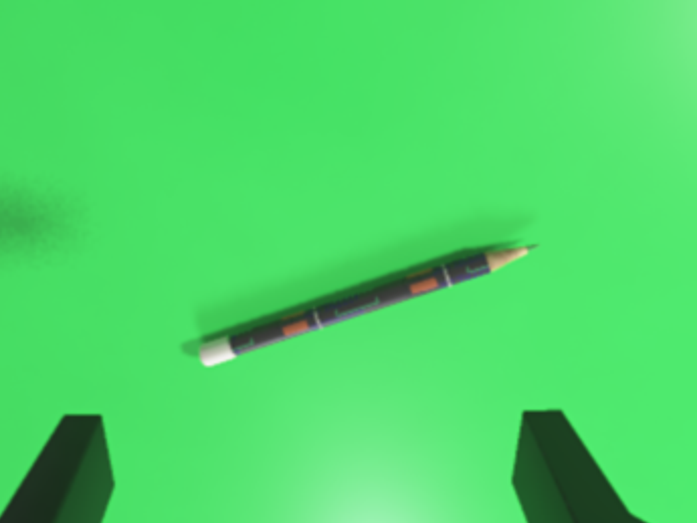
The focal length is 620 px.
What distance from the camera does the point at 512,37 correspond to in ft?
0.653

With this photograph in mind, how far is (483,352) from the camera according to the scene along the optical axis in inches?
10.22

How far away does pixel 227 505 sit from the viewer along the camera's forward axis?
0.295 meters

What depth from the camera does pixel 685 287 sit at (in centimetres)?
25.0

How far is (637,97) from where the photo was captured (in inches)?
8.33

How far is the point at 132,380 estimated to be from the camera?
0.844 ft

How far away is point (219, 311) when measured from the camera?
0.243 m
